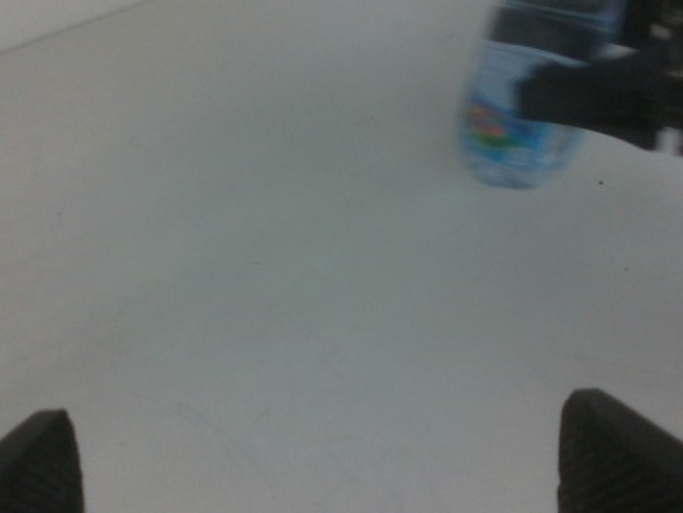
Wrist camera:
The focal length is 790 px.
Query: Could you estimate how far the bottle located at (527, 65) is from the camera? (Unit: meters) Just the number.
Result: 0.392
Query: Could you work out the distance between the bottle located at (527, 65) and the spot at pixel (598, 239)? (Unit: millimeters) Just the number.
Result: 141
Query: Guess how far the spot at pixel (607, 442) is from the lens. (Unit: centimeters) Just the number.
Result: 10.5
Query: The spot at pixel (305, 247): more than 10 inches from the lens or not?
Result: yes
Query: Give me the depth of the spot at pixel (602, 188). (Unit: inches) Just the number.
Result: 20.2
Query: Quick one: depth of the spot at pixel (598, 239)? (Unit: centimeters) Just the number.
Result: 48.7
